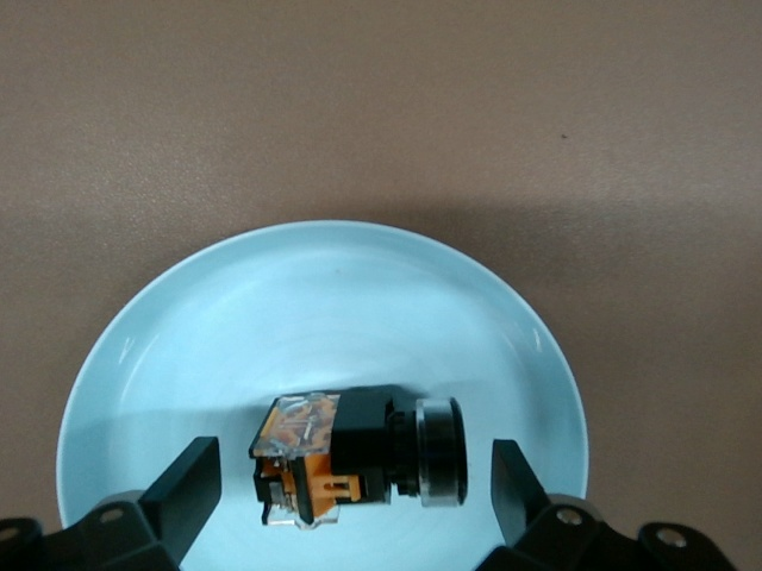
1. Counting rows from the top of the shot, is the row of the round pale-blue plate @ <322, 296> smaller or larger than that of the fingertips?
smaller
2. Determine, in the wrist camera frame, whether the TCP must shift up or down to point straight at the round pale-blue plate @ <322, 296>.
up
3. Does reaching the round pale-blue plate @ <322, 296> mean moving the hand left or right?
left
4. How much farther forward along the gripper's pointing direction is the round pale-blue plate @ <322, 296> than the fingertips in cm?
about 0.7 cm
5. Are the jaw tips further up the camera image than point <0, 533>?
yes
